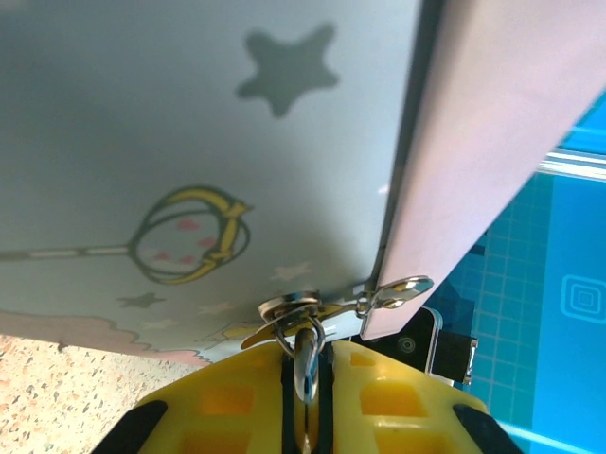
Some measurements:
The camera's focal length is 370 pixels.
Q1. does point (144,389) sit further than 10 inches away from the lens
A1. no

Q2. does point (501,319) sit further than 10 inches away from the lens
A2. yes

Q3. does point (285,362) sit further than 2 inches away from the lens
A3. yes

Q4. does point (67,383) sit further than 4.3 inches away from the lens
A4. yes

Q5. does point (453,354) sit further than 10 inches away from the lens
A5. no

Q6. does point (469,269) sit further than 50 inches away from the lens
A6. no

